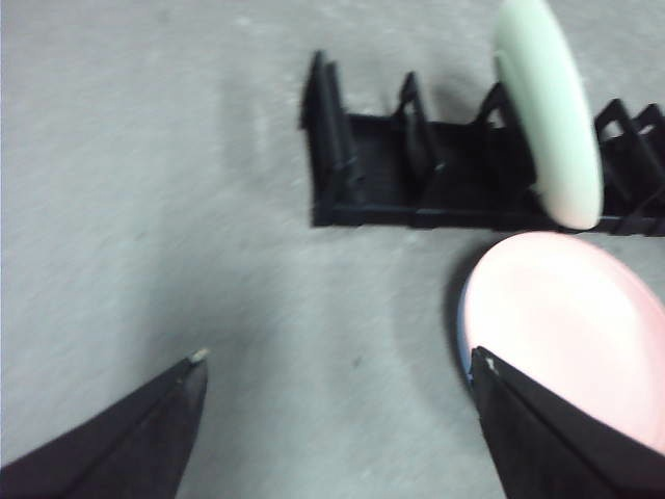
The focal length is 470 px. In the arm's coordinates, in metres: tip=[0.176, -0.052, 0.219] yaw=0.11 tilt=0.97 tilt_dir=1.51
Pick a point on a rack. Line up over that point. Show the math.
Rack: at (400, 168)
Where the gripper would land: (264, 482)
Gap right in the image ≈ 0.100 m
Gap up in the image ≈ 0.262 m
Image right, in the arm's axes = (cos(yaw), sin(yaw)) = (cos(0.11), sin(0.11)) = (0.994, 0.110)
Image up, in the arm's axes = (-sin(yaw), cos(yaw)) = (-0.110, 0.994)
Move = gap right × image right + gap up × image up = 0.100 × (0.994, 0.110) + 0.262 × (-0.110, 0.994) = (0.071, 0.271) m
Goal = tip + move = (0.176, -0.052) + (0.071, 0.271) = (0.247, 0.219) m
Distance to move = √(0.071² + 0.271²) = 0.280 m
Lined up to begin with (within 0.02 m)? 0.280 ≥ 0.02, so no
